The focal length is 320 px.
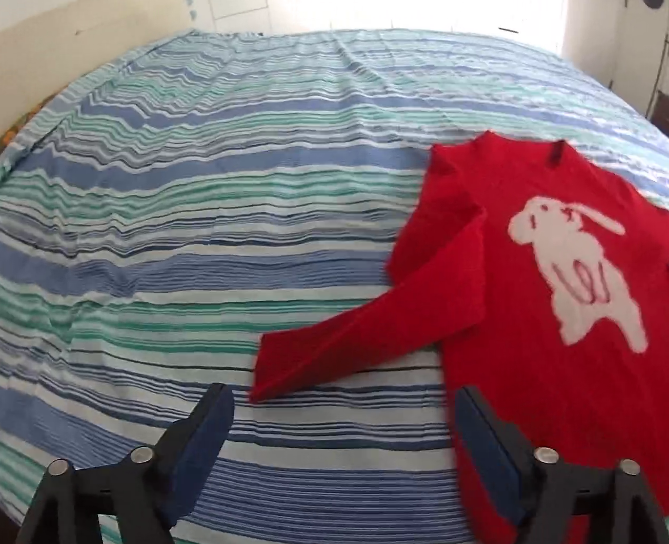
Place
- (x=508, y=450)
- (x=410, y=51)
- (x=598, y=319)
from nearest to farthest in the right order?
(x=508, y=450) → (x=598, y=319) → (x=410, y=51)

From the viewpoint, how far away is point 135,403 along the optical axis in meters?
0.202

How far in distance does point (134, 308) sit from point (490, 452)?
0.299 m

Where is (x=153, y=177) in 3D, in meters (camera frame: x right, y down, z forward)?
(-0.264, -0.143, 0.410)

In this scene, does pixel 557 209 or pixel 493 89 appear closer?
pixel 557 209

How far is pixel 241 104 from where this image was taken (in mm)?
566

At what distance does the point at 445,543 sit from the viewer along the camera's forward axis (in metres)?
0.132

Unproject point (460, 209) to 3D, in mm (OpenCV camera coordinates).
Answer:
(128, -66, 310)

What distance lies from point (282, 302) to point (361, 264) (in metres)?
0.075

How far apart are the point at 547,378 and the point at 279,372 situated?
0.628 feet

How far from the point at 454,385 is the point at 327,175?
270mm

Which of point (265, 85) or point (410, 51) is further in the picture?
point (410, 51)

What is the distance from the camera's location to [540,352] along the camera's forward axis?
0.197 m

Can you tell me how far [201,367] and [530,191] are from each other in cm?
39.4

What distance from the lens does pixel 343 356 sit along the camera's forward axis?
0.211 meters

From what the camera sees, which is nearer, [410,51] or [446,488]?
[446,488]

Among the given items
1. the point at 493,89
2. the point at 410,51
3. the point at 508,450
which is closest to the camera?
the point at 508,450

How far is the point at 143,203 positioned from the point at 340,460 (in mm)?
384

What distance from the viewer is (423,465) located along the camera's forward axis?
167 mm

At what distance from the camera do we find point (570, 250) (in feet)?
0.884

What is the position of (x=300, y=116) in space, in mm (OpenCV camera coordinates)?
(-57, -260, 496)

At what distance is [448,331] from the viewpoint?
0.728 feet

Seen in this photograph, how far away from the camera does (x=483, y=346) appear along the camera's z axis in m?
0.209
